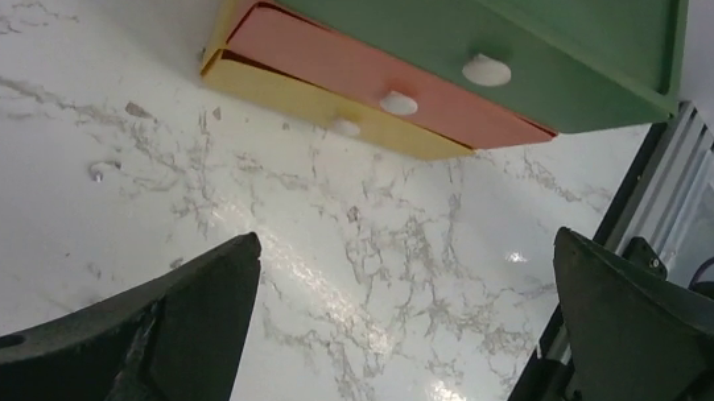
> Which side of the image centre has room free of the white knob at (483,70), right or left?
left
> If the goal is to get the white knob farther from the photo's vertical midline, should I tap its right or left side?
left
